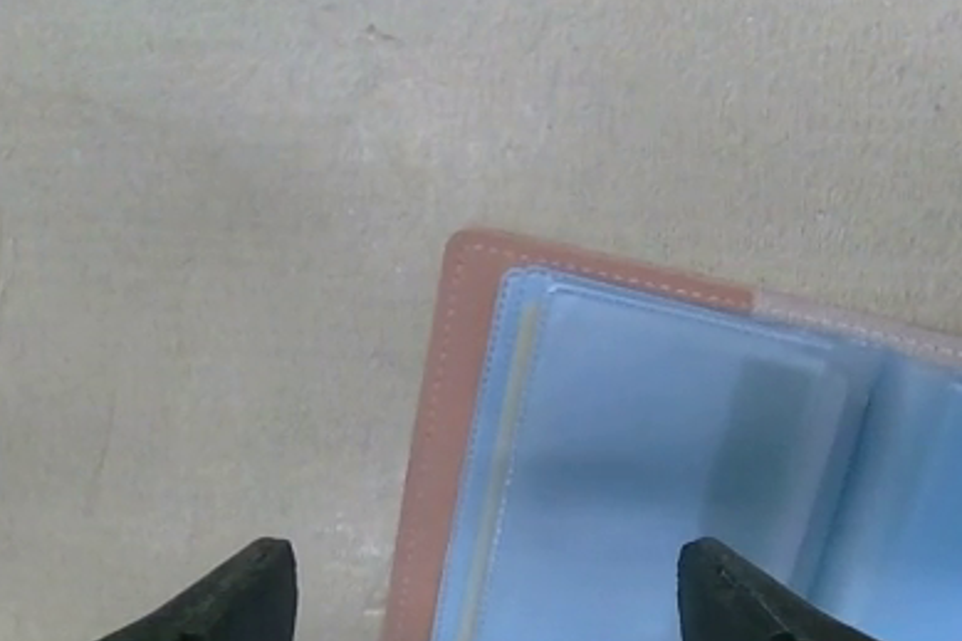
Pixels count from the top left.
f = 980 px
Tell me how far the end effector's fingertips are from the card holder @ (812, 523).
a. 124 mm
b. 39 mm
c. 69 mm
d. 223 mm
c.

